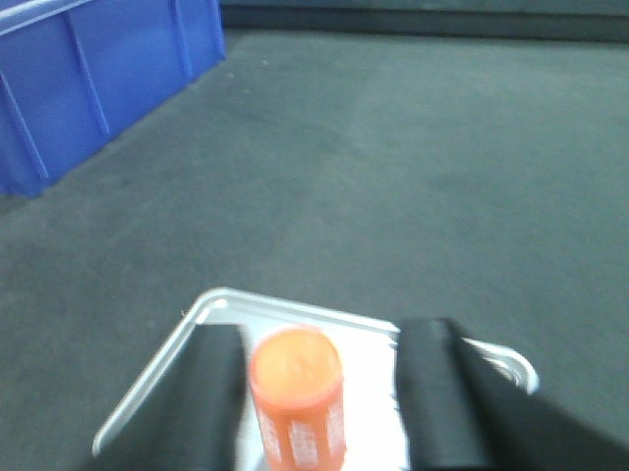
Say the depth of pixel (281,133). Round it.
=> 23 in.
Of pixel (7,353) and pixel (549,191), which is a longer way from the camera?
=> Pixel (549,191).
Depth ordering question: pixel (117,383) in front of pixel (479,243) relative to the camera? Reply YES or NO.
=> YES.
